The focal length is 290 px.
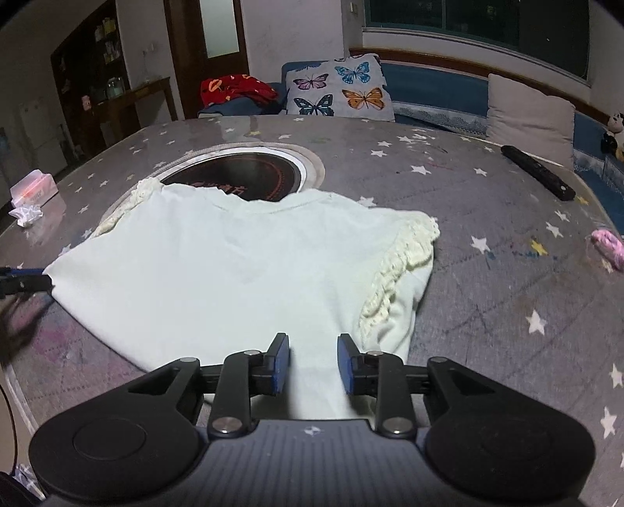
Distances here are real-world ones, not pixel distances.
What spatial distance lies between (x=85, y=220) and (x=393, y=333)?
17.72 inches

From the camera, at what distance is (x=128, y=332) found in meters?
0.19

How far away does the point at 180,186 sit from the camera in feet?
1.11

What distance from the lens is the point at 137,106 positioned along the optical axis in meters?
2.44

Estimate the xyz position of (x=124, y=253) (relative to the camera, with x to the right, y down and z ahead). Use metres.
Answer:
(-0.190, -0.017, 0.250)

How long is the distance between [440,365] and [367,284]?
0.351 feet

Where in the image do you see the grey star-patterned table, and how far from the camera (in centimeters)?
(507,273), 21.2 centimeters

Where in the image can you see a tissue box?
[33, 187]

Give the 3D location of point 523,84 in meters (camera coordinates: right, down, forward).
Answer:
(1.185, -1.040, 1.041)

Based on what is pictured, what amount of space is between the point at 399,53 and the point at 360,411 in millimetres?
2314

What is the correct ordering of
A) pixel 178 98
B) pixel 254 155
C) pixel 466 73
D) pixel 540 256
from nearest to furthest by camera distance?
pixel 540 256 < pixel 254 155 < pixel 466 73 < pixel 178 98

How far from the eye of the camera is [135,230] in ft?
0.90

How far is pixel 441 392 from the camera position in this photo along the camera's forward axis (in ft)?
0.23

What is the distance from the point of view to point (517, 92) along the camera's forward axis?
1.08m

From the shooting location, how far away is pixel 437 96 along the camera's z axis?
4.629ft

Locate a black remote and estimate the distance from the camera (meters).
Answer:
[538, 178], 0.335 meters

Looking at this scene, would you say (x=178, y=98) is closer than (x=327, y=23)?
No

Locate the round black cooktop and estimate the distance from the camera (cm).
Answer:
[242,176], 37.9 cm

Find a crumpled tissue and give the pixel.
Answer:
[25,215]

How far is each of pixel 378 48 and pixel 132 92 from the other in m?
2.13

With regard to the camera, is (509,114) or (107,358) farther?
(509,114)

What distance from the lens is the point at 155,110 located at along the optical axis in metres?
2.42
